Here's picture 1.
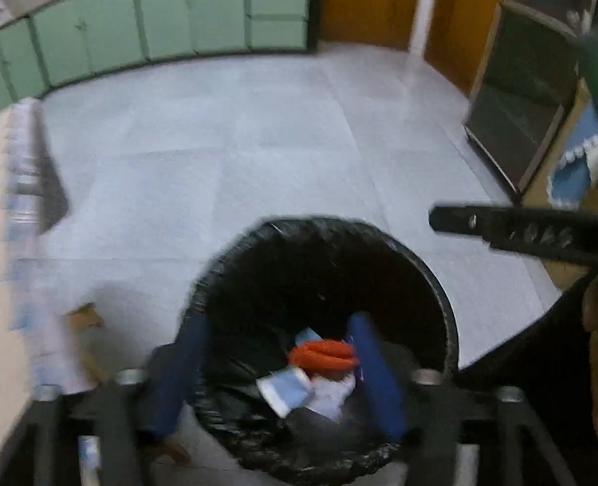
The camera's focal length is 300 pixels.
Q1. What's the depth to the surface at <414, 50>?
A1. about 219.4 centimeters

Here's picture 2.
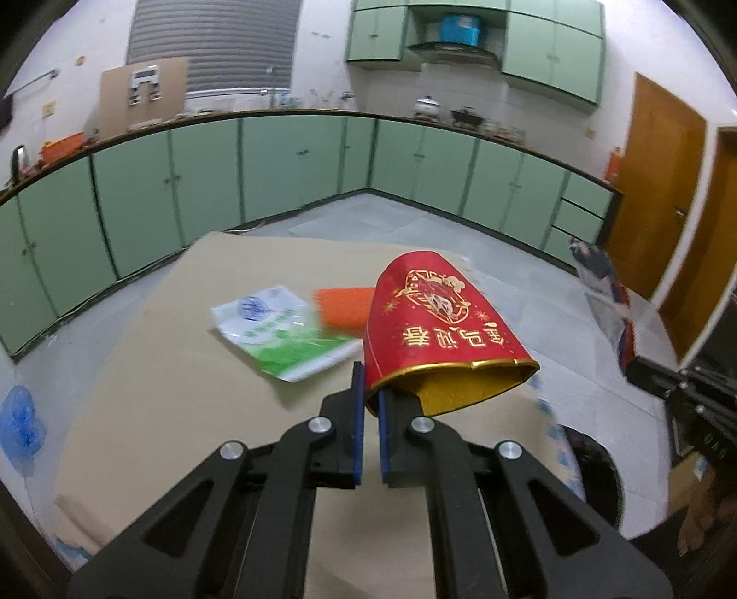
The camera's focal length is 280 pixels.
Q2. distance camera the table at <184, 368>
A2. about 26.7 centimeters

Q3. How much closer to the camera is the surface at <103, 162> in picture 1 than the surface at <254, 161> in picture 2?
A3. 48.9 centimeters

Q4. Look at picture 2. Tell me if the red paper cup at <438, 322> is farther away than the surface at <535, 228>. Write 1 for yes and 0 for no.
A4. 0

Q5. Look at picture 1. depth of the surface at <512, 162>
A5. about 93.6 centimeters

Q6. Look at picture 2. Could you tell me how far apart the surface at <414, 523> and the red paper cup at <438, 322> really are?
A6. about 18.3 centimeters

